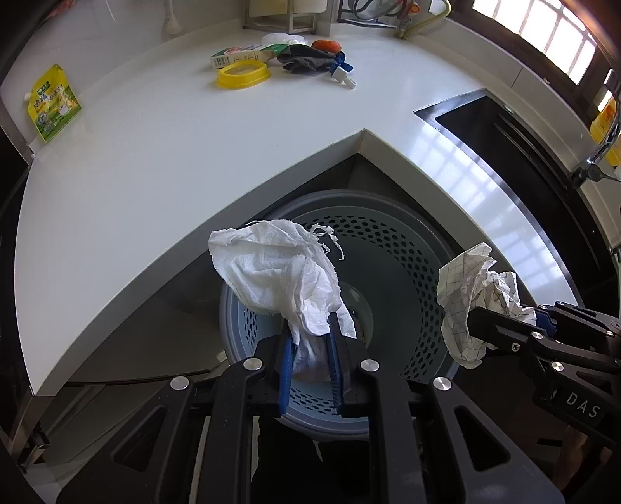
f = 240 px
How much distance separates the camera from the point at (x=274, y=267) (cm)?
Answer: Roughly 12.9 cm.
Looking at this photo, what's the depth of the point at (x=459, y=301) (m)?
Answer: I'd estimate 0.124 m.
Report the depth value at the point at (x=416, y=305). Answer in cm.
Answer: That's 32.1 cm.
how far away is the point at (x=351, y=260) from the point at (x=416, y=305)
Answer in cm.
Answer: About 13.5 cm apart.
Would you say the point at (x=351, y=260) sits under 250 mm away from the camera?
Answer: No.
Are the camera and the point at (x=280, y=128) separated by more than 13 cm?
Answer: Yes.
